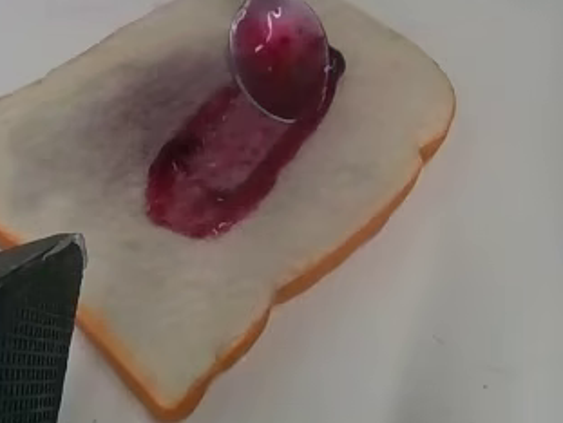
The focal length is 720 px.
1. Compare the point at (458, 149) with the point at (109, 275): which one is closer to the camera?
The point at (109, 275)
2. is the point at (533, 75) more distant from the lens than the point at (200, 391)
Yes
3. Estimate depth: the point at (243, 158).
195 millimeters
4. What's the depth of the point at (549, 111) in this frame?
221 millimeters
5. what depth is the point at (167, 270) at
175 millimeters
6. Any idea how far the point at (243, 158) is from the point at (200, 391)?
65 millimeters
